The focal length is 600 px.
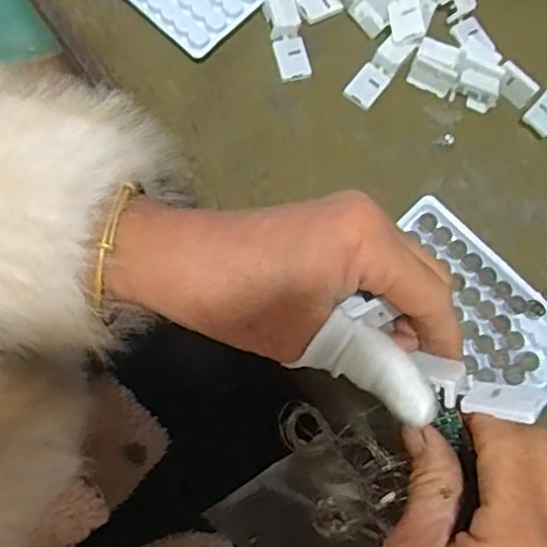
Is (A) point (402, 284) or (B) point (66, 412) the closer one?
(A) point (402, 284)

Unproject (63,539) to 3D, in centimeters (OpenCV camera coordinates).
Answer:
(-9.7, 12.3, 25.8)

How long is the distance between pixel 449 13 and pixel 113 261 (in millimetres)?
309

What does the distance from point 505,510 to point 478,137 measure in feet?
0.884

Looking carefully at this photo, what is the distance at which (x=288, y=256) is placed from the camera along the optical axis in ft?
0.709

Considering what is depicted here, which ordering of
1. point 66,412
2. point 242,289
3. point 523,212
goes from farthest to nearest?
point 523,212
point 66,412
point 242,289

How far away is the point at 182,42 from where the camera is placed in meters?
0.391

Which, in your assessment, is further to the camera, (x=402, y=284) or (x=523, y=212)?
(x=523, y=212)

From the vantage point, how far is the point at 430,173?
39.3 cm

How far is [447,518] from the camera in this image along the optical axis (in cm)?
22.0

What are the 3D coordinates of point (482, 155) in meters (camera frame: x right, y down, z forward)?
(0.129, -0.071, 0.402)

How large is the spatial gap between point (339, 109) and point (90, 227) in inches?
8.70

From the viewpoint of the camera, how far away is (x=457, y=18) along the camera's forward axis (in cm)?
42.6

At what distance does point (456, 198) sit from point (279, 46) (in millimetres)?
146

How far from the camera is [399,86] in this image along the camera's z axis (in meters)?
0.407

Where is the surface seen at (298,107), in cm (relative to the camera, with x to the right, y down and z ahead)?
(1.4, -10.0, 39.2)

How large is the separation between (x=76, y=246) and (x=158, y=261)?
0.031m

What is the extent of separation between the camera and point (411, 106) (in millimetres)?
405

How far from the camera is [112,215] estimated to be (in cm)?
22.9

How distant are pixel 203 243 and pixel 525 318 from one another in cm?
22.3

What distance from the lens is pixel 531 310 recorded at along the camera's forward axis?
14.13 inches

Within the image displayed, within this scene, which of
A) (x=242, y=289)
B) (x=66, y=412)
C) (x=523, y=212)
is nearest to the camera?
(x=242, y=289)

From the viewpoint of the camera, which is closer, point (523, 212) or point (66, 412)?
point (66, 412)
